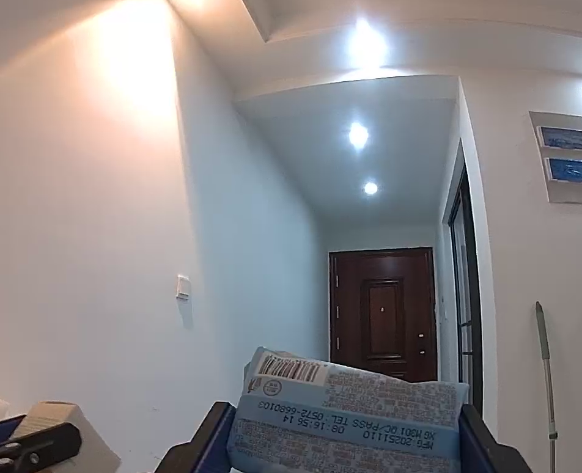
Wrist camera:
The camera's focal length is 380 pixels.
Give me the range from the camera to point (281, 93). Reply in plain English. Point (281, 93) sits about 7 ft away.
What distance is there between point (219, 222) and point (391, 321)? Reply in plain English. Straight line: 9 ft.
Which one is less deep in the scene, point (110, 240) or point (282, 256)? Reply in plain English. Point (110, 240) sits closer.
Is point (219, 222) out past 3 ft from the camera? yes
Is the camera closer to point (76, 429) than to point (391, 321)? yes
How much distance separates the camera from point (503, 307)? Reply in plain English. That's 4 ft.
